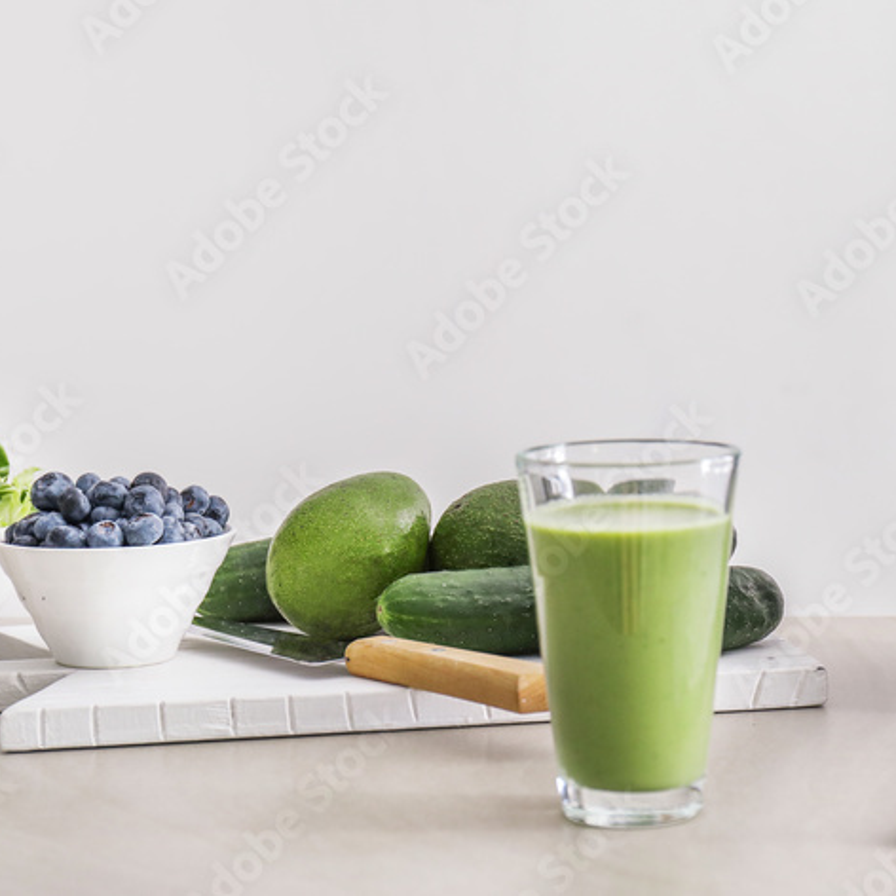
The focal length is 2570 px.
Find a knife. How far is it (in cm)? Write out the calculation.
Position in the image: (397, 661)
Edges: (192, 623), (545, 691)
Apparent size = sqrt((545 - 192)^2 + (691 - 623)^2) = 359 px
Physical size: about 14.2 cm
Depth = focal length * physical size / apparent size = 2570 * 14.2 / 359 = 101.7 cm
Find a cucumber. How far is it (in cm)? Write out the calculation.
Position in the image: (513, 608)
Edges: (376, 608), (783, 608)
Apparent size = 783 - 376 = 407 px
Physical size: about 16.9 cm
Depth = focal length * physical size / apparent size = 2570 * 16.9 / 407 = 106.7 cm
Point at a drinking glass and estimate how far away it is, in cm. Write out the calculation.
Position in the image: (631, 617)
Edges: (627, 439), (631, 822)
Apparent size = sqrt((631 - 627)^2 + (822 - 439)^2) = 383 px
Physical size: about 13.6 cm
Depth = focal length * physical size / apparent size = 2570 * 13.6 / 383 = 91.3 cm
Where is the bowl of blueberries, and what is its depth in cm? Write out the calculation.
Position in the image: (114, 564)
Edges: (14, 587), (230, 540)
Apparent size = sqrt((230 - 14)^2 + (587 - 540)^2) = 221 px
Physical size: about 9.2 cm
Depth = focal length * physical size / apparent size = 2570 * 9.2 / 221 = 107.0 cm
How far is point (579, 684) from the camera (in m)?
0.909
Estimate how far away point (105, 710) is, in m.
1.001
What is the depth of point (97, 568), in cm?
105.4
